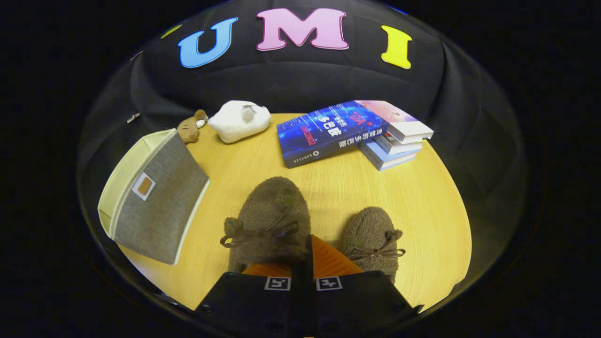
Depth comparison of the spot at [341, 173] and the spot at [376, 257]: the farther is the spot at [341, 173].
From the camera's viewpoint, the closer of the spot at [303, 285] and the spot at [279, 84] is the spot at [303, 285].
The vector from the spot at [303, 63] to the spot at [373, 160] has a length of 49 cm.
